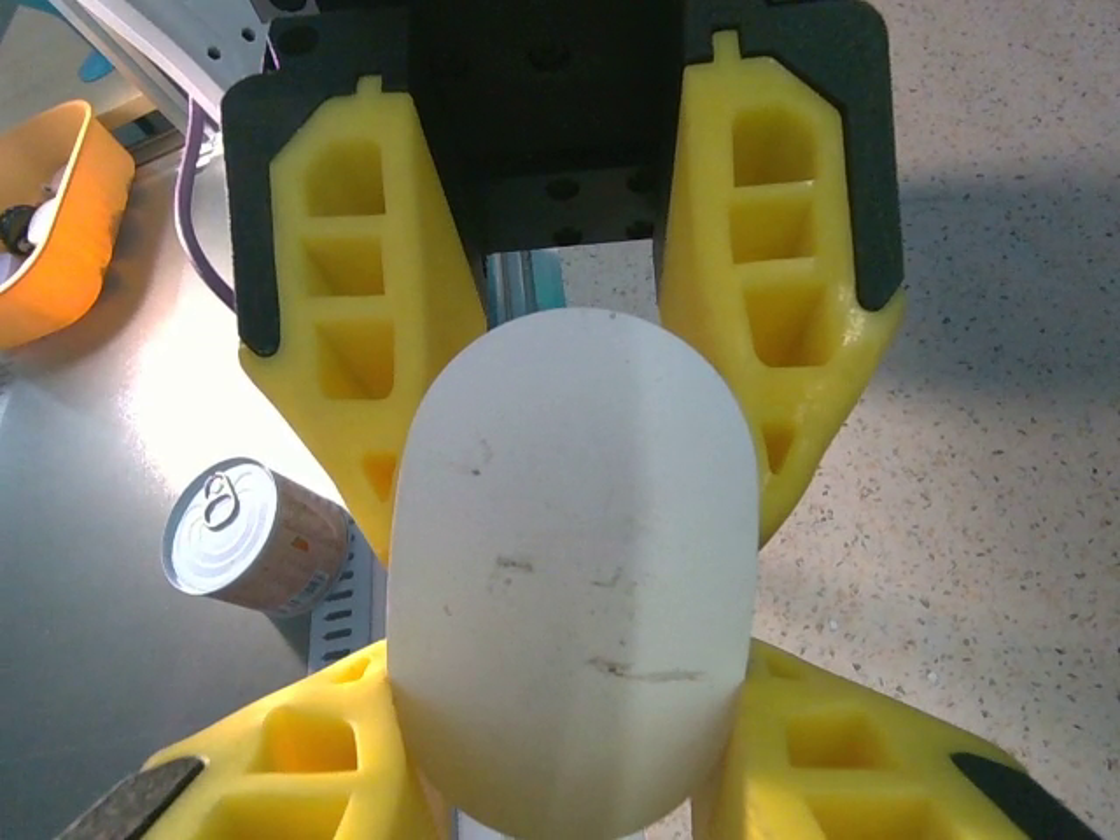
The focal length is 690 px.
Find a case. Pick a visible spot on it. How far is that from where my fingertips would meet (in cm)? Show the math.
Where the fingertips would meet: pixel (572, 681), depth ≈ 9.3 cm
Case: pixel (574, 543), depth ≈ 7.1 cm
Forward = object depth - fingertip depth = 7.1 - 9.3 = -2.2 cm
Right of the fingertips ≈ 0.0 cm
Down from the fingertips ≈ -2.3 cm
Straight-line distance = sqrt(forward^2 + right^2 + down^2) = sqrt((-2.2)^2 + 0.0^2 + (-2.3)^2) = 3.2 cm
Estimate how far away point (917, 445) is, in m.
0.317
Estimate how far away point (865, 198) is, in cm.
8.3
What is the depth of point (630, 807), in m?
0.073
